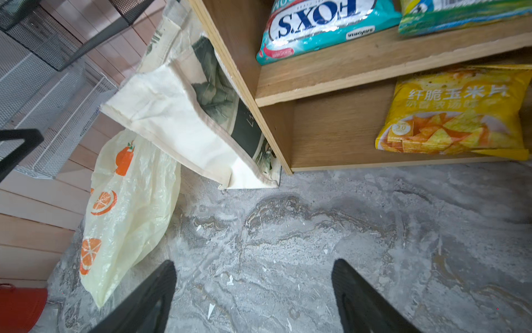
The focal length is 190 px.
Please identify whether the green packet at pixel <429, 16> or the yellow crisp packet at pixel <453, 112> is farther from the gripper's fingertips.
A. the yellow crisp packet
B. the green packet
A
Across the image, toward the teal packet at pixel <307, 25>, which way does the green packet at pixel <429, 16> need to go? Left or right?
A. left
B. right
A
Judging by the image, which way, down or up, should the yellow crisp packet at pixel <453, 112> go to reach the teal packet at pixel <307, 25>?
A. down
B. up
B
